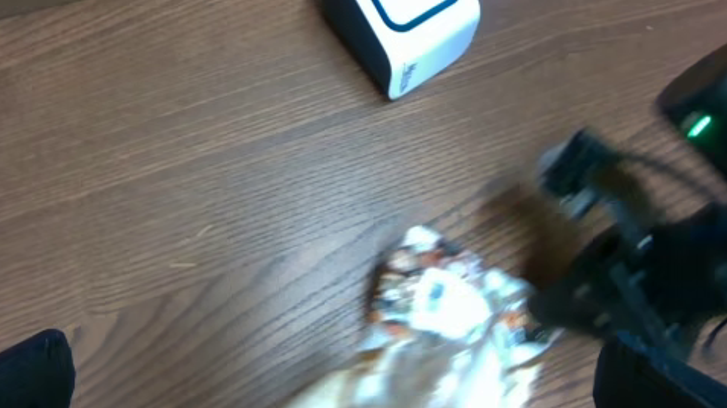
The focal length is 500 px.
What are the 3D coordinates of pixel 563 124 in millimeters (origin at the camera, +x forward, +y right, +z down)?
(430, 168, -68)

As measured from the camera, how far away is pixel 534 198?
40.8cm

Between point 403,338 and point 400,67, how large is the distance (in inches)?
7.56

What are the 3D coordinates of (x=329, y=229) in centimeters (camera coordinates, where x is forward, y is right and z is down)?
(37.4, -2.6, 1.9)

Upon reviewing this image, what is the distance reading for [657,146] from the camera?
439mm

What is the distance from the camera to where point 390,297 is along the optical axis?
36.0 centimetres

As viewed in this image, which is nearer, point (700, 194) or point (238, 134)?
point (238, 134)

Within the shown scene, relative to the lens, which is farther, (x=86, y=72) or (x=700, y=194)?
(x=700, y=194)

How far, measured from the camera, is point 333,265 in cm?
36.8

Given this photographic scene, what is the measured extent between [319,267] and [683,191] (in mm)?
313

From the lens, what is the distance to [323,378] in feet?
1.14

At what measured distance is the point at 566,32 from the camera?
0.45 metres

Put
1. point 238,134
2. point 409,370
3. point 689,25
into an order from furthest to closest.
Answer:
1. point 689,25
2. point 238,134
3. point 409,370

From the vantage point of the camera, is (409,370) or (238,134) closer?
(409,370)

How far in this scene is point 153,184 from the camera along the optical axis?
1.179 feet

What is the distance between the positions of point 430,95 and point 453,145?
0.155ft

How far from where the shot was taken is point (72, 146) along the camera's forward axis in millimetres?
356

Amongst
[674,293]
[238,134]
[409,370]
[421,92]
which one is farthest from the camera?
[421,92]

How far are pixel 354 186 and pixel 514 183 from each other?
0.429ft

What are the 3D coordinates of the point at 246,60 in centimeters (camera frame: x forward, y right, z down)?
(39.6, -9.7, -11.8)

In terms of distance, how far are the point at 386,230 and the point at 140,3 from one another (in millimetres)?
276

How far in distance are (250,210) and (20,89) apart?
20.4 cm

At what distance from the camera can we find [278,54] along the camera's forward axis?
402 mm
